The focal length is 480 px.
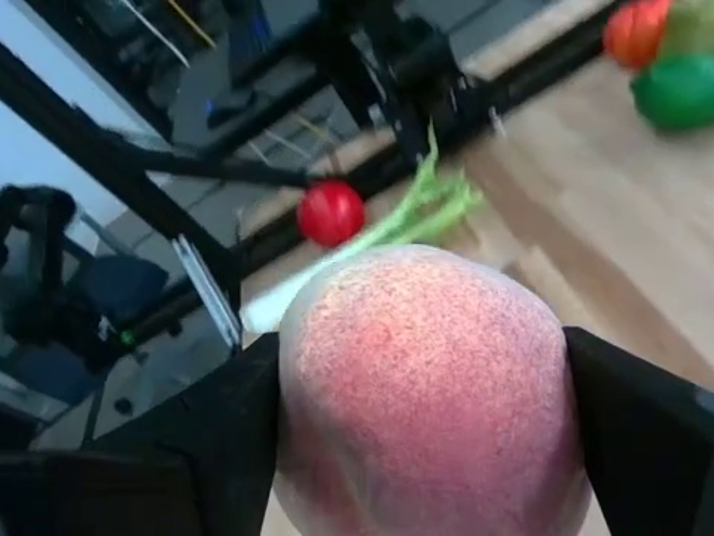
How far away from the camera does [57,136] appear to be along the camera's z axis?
51.5 centimetres

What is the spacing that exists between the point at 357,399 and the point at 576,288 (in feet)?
1.24

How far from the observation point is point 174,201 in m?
0.60

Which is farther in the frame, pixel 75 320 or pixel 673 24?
pixel 75 320

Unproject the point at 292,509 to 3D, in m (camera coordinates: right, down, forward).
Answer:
(-0.012, 0.047, 0.094)

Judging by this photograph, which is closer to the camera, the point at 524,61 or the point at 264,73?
the point at 524,61

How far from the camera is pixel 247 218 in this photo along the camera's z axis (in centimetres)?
75.7

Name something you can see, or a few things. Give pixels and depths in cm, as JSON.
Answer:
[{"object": "fruit", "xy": [424, 395], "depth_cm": 8.1}]

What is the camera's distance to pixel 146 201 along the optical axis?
0.59m

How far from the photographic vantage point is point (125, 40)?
3.12 metres

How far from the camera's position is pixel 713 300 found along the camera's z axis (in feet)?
1.12

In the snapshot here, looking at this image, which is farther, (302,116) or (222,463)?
(302,116)

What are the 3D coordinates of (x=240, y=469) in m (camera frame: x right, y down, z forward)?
(-0.018, 0.031, 0.075)

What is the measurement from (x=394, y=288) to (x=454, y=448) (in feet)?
0.10

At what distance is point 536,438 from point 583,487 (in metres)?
0.02

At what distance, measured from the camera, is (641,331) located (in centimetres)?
35.8

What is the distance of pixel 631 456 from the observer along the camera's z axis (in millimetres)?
72

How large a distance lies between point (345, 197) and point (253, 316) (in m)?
0.18
